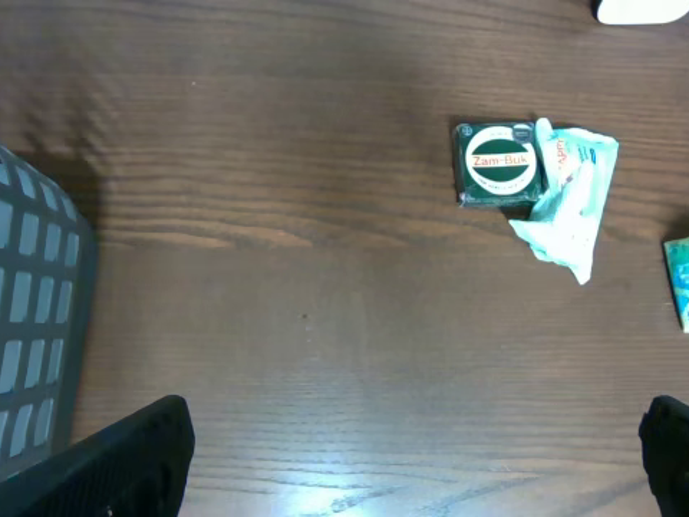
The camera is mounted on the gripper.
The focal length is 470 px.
measured fingertip distance to the dark green Zam-Buk tin at pixel [500, 177]: 29.1cm.
